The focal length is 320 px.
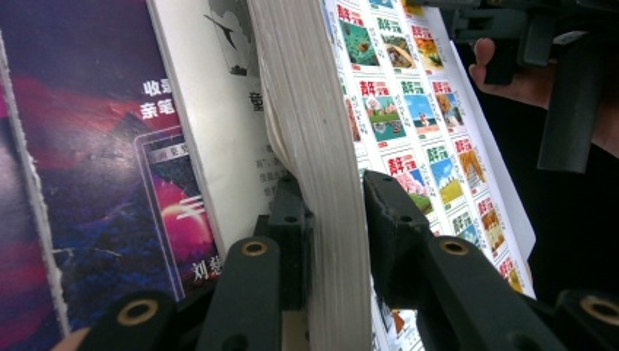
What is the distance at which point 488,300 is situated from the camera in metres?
0.052

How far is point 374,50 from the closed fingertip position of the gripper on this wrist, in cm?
9.3

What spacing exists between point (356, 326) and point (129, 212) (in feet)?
0.217

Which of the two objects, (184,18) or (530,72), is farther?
(530,72)

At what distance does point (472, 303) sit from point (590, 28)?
0.209 meters

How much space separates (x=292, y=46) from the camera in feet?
0.266

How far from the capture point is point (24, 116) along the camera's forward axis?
0.075 m

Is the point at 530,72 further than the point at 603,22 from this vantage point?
Yes

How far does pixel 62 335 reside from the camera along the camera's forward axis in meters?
0.072

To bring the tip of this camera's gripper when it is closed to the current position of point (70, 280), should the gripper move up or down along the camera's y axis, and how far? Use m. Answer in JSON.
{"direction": "down", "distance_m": 0.017}

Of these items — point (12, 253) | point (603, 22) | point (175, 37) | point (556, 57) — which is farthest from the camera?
point (556, 57)

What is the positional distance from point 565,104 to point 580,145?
26 mm

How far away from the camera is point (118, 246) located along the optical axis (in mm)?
82

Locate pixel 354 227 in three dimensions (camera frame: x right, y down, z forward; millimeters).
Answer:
(11, 13, 79)

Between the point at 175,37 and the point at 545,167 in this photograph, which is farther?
the point at 545,167

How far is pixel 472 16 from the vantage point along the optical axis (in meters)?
0.209

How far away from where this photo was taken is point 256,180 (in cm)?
8.9

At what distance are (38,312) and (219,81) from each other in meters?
0.069

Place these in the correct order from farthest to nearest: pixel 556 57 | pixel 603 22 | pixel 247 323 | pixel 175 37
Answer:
pixel 556 57 → pixel 603 22 → pixel 175 37 → pixel 247 323

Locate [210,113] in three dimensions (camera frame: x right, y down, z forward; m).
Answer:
(-0.030, -0.019, 0.097)

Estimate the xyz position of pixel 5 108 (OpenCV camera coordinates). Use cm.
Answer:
(-7.2, -1.6, 7.5)

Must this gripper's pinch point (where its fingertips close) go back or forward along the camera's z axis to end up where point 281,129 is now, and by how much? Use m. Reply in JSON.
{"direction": "back", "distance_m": 0.026}

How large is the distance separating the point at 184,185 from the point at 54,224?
3.2 centimetres

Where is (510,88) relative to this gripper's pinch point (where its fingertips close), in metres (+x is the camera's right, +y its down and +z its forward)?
(0.130, -0.068, 0.105)

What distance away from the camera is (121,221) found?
0.083m

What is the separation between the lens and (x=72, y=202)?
0.078 m

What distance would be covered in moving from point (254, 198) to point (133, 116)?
0.042m
